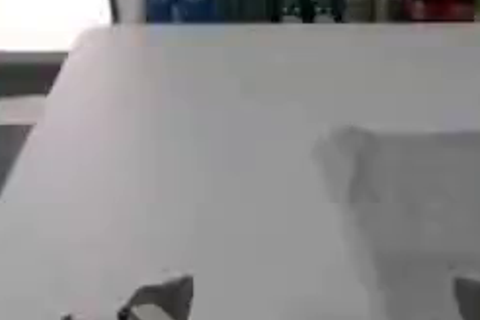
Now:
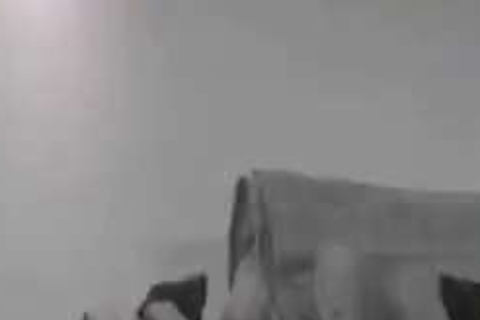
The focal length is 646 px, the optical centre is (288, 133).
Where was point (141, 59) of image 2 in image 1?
[259, 151]
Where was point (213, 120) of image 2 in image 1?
[350, 217]
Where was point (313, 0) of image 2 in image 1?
[392, 62]
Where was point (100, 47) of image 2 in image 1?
[215, 141]
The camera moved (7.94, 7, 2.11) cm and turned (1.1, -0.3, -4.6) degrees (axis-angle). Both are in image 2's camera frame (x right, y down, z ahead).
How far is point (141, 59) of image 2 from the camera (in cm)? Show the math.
In image 1: (259, 151)
Lens distortion: small
Without the rotation = (259, 151) rotated by (-1.1, 0.3, 4.6) degrees = (261, 161)
Disparity in x = 261 - 141 = 120 px
Pixels from centre = 261 - 288 = -27 px
Depth = (focal length * move right - pixels from centre * move ahead) / disparity = (646 * 7.94 - (-27) * 2.11) / 120 = (5129.24 - (-56.97)) / 120 = 5186.21 / 120 = 43.2 cm
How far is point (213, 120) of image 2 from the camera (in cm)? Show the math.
In image 1: (350, 217)
Lens distortion: small
Without the rotation = (350, 217) rotated by (-1.1, 0.3, 4.6) degrees = (346, 235)
Disparity in x = 346 - 213 = 133 px
Pixels from centre = 346 - 288 = 58 px
Depth = (focal length * move right - pixels from centre * move ahead) / disparity = (646 * 7.94 - 58 * 2.11) / 133 = (5129.24 - 122.38) / 133 = 5006.86 / 133 = 37.6 cm
